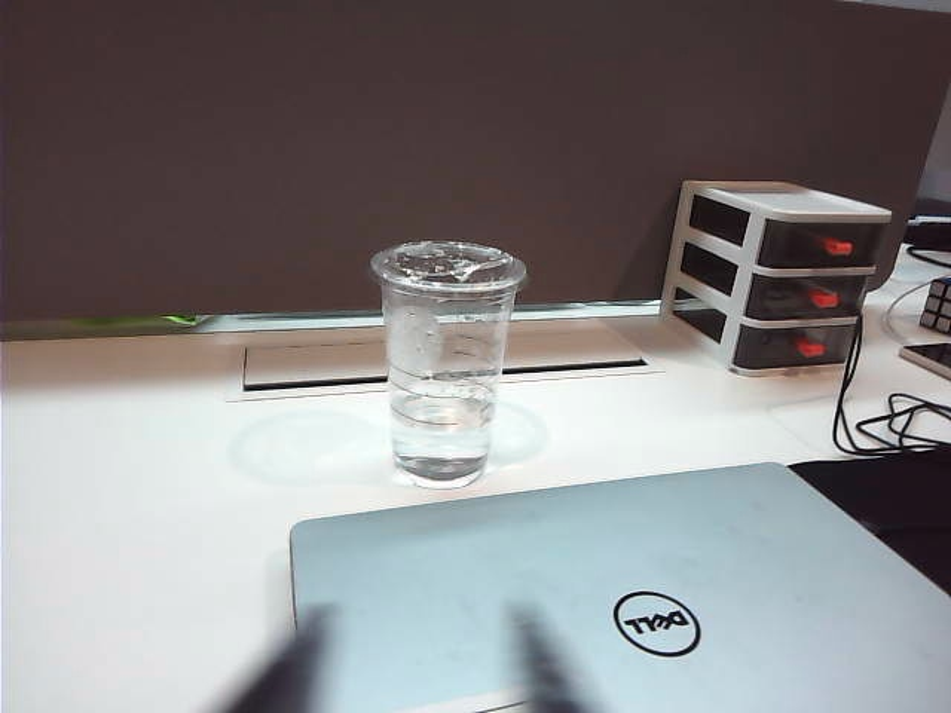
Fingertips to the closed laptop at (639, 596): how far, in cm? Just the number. 26.5
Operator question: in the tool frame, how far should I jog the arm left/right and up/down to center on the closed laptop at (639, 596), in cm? 8.2 right / 18.5 down
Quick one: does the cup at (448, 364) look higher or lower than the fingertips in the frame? higher
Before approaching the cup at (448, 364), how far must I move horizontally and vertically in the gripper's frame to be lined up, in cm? 1.7 left / 11.8 down
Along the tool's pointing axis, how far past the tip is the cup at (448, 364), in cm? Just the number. 28.4
